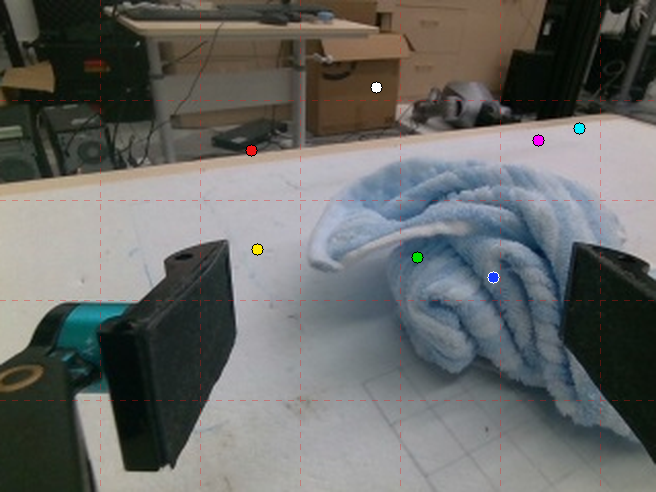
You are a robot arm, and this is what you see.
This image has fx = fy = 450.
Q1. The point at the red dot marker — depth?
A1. 224.4 cm.

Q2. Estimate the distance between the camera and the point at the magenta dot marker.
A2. 51.3 cm.

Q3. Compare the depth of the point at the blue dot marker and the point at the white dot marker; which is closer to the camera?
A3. The point at the blue dot marker.

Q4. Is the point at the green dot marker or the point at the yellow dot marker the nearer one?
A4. The point at the green dot marker.

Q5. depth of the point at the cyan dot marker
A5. 56.8 cm.

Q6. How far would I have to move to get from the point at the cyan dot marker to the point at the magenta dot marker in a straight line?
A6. 10.4 cm.

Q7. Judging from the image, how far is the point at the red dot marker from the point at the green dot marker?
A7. 214.1 cm.

